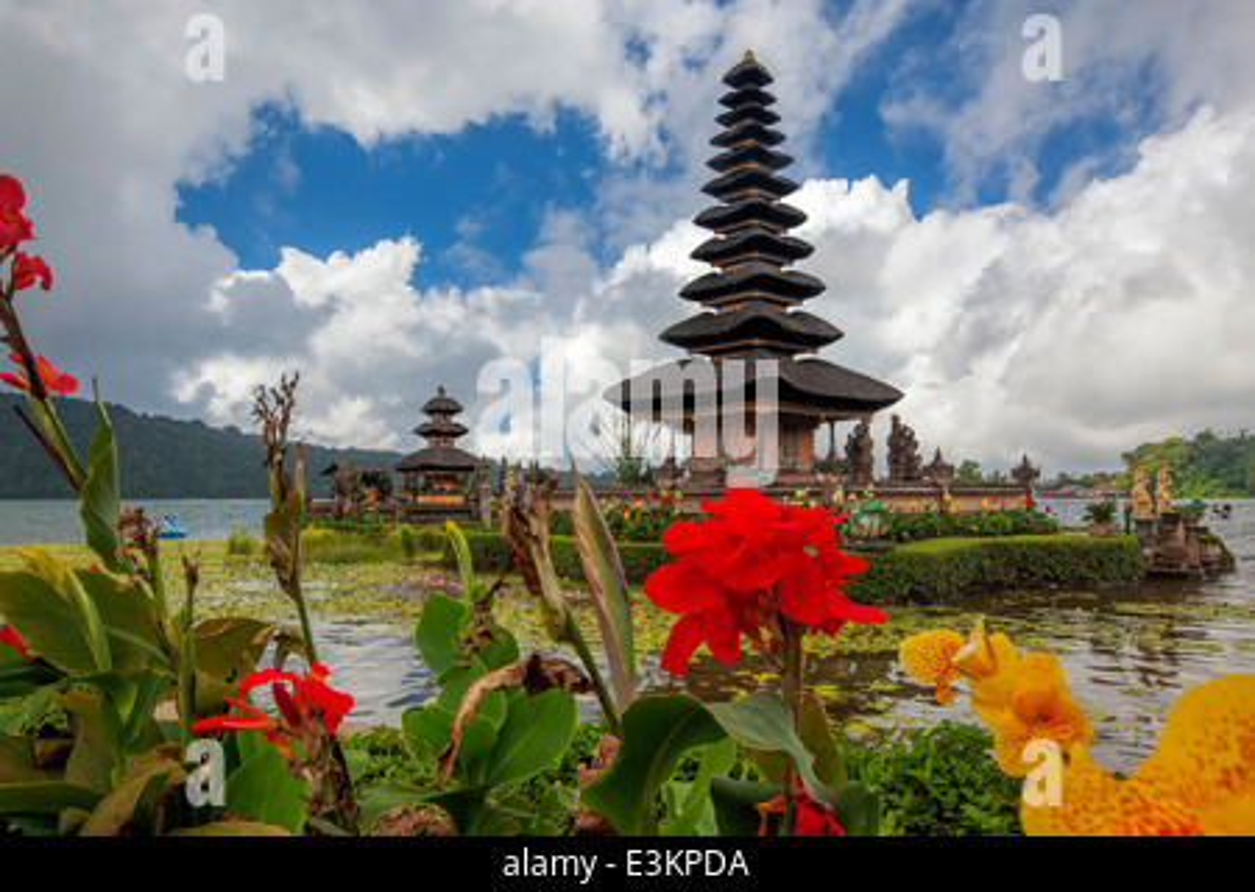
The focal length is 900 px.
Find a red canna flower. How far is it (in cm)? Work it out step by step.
Pixel: (751, 575)
Opposite edges: (651, 597), (865, 561)
Size in the image = sqrt((865 - 651)**2 + (597 - 561)**2) = 217 px
Physical size ~ 12.1 cm
Distance = focal length * physical size / size in the image = 900 * 12.1 / 217 = 50.2 cm
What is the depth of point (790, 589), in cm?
49.8
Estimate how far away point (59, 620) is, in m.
0.522
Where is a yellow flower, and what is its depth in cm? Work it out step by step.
Pixel: (1002, 689)
Opposite edges: (916, 636), (1086, 742)
Size in the image = sqrt((1086 - 916)**2 + (742 - 636)**2) = 200 px
Physical size ~ 10.9 cm
Distance = focal length * physical size / size in the image = 900 * 10.9 / 200 = 49.0 cm
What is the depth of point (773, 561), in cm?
49.3
